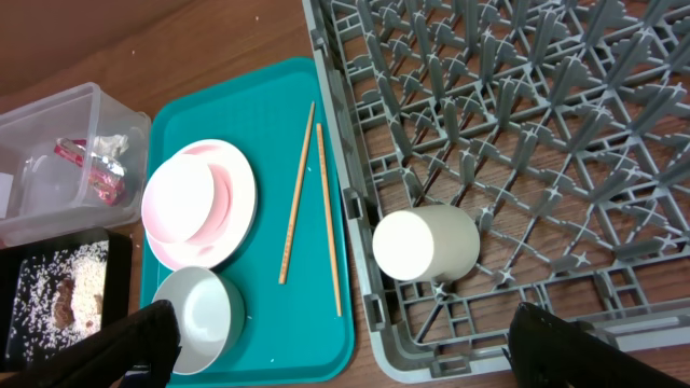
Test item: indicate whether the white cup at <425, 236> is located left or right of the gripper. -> Right.
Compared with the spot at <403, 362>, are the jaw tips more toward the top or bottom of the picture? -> Top.
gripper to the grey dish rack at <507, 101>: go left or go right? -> Right.
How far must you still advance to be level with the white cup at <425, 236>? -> 0.161 meters.
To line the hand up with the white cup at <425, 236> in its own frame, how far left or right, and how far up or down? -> Right 0.063 meters, down 0.073 meters.
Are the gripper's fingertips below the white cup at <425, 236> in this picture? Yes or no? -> Yes.
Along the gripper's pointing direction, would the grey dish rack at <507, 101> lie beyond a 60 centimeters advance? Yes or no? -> No.
